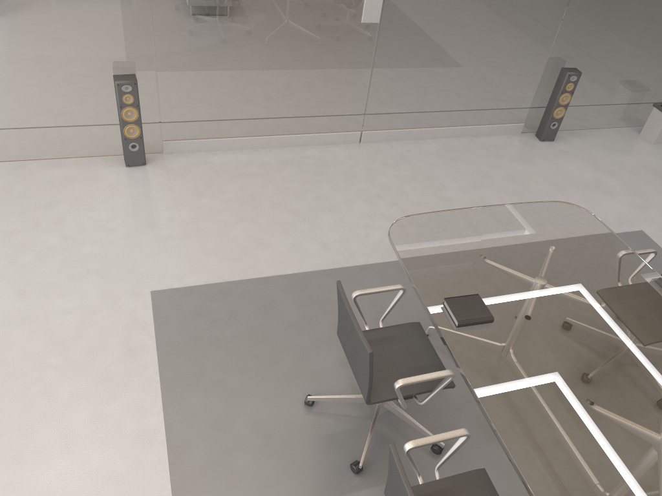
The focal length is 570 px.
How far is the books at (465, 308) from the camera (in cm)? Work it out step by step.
Edge pixels: (444, 299), (493, 320)
True size ≈ 24.6 cm
Size in pixels = √((493 - 444)² + (320 - 299)²) = 53 px
Distance = focal length · true size / size in pixels = 570 · 24.6 / 53 = 264.6 cm
